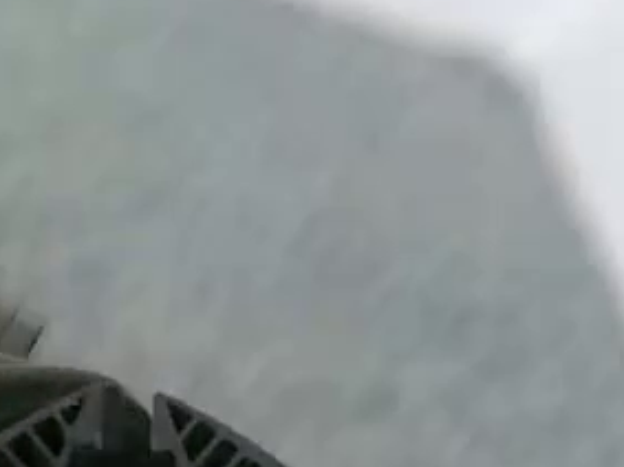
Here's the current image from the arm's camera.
Next: depth of the surface at 528,12 minus depth of the surface at 532,285.
[A] 213 mm
[B] 391 mm
[C] 63 mm
[D] 116 mm
A
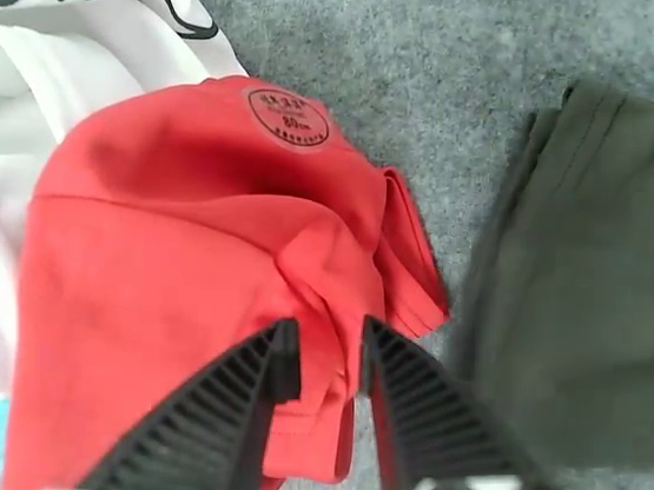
Next: depth of the surface at 338,394 minus depth of the surface at 17,324.
[A] 144 mm
[B] 74 mm
[C] 38 mm
B
